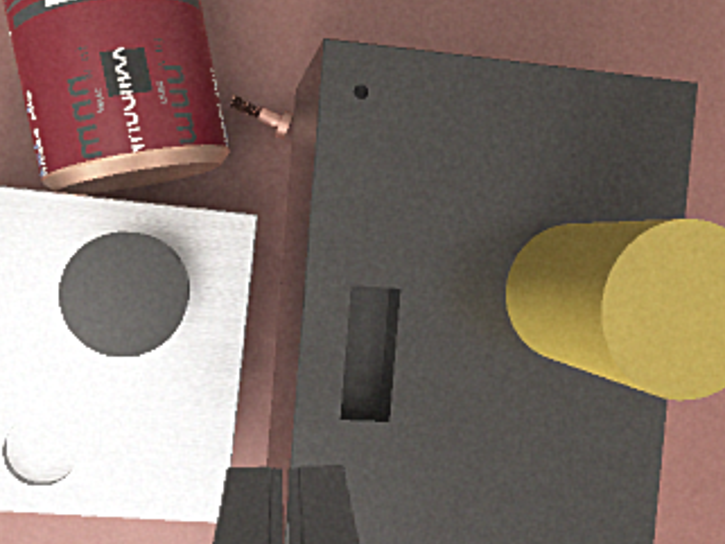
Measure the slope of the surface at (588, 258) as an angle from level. 90°
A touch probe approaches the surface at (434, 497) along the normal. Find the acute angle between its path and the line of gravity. 0°
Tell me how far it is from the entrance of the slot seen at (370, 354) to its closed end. 14 mm
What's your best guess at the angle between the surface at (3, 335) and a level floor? 0°
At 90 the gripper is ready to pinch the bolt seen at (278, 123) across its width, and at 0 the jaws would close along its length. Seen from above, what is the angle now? 24°
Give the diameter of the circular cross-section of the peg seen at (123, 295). 37 mm
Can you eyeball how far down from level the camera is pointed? 77°
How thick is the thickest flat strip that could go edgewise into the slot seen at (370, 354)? 16 mm
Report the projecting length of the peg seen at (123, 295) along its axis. 22 mm
